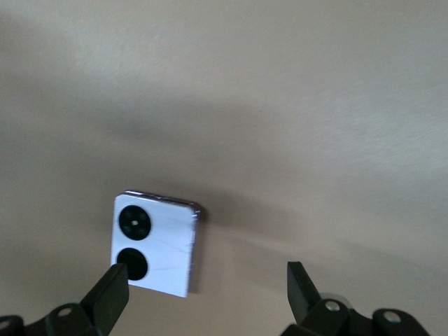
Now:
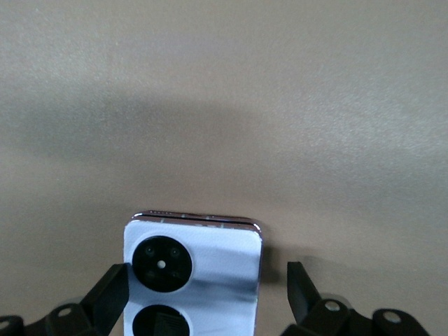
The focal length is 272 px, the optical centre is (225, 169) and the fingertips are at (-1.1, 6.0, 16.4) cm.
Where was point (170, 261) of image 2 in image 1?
[140, 222]
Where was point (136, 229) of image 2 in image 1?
[122, 200]
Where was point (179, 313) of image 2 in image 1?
[142, 254]
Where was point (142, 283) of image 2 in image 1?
[122, 233]
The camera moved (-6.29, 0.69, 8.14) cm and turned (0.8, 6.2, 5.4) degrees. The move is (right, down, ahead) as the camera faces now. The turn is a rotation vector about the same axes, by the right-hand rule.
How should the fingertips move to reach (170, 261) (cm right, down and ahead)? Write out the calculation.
Same point in image 1: (140, 222)
Lens distortion: small
With the camera's turn undone = (140, 222) rotated by (-0.8, -6.2, -5.4) degrees = (112, 238)
Shift in x = 112 - 170 = -58 px
Pixels from centre = 112 - 225 = -113 px
Depth = (focal length * move right - pixels from centre * move ahead) / shift = (272 * (-6.29) - (-113) * 8.14) / (-58) = (-1710.88 - (-919.82)) / (-58) = -791.06 / (-58) = 13.6 cm
Right of the camera = (x - centre x) * depth / focal length = (170 - 225) * 13.6 / 272 = -2.8 cm
Down from the camera = (y - centre y) * depth / focal length = (261 - 169) * 13.6 / 272 = 4.6 cm
From the fingertips = (right, down, depth) - fingertips = (-2.8, 4.6, 13.6) - (-1.1, 6.0, 16.4) = (-1.7, -1.4, -2.8) cm
Would the fingertips close on that exact spot? maybe
